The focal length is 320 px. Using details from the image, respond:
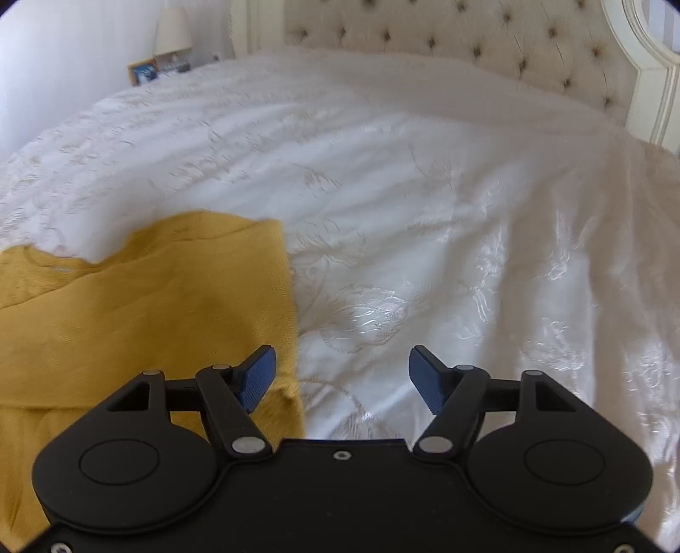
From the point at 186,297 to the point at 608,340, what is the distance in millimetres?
319

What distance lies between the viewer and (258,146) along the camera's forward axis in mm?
336

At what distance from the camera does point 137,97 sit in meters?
0.559

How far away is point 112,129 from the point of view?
42.1cm

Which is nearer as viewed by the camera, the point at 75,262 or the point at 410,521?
the point at 410,521

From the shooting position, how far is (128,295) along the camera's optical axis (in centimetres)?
18.9

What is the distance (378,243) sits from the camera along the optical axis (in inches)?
9.88

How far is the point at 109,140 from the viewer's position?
0.391 metres

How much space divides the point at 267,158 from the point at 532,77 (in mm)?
960

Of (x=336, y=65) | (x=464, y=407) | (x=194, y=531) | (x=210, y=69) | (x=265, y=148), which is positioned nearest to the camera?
(x=194, y=531)

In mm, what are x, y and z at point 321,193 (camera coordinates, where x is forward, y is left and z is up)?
(290, 22, 81)

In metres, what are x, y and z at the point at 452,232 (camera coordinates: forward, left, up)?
(0.263, -0.094, 0.042)

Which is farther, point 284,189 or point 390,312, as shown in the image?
point 284,189

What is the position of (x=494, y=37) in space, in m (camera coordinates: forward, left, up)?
(0.703, -0.476, 0.773)

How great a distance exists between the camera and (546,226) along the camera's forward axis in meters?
0.267

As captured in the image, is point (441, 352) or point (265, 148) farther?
point (265, 148)

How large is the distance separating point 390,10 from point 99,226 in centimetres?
108.0

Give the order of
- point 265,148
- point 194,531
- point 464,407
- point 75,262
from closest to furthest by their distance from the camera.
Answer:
point 194,531 < point 464,407 < point 75,262 < point 265,148

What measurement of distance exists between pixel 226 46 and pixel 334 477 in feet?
5.541

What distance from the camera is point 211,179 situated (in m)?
0.294

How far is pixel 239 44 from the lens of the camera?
1.043 m

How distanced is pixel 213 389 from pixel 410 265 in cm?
18.4

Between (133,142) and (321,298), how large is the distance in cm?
40.5
